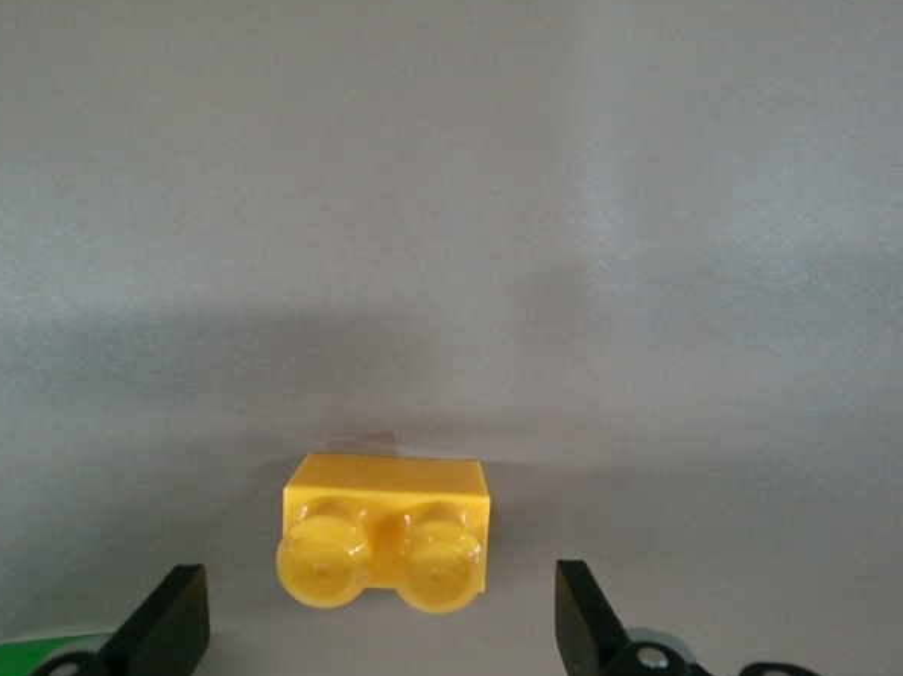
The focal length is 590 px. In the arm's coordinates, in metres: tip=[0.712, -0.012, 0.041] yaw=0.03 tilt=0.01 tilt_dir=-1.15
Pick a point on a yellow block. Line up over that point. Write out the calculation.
Yellow block: at (386, 529)
Where the gripper would land: (386, 558)
Gap right in the picture ≈ 0.000 m
Gap up in the picture ≈ 0.007 m
Picture right, in the arm's axes = (cos(yaw), sin(yaw)) = (cos(0.03), sin(0.03)) = (1.000, 0.030)
Picture up, in the arm's axes = (-sin(yaw), cos(yaw)) = (-0.030, 1.000)
Move = gap right · picture right + gap up · picture up = 0.000 · (1.000, 0.030) + 0.007 · (-0.030, 1.000) = (0.000, 0.007) m
Target = tip + move = (0.712, -0.012) + (0.000, 0.007) = (0.712, -0.005) m
Length of the move = √(0.000² + 0.007²) = 0.007 m
Lined up before the move (within 0.02 m)? 0.007 < 0.02, so yes
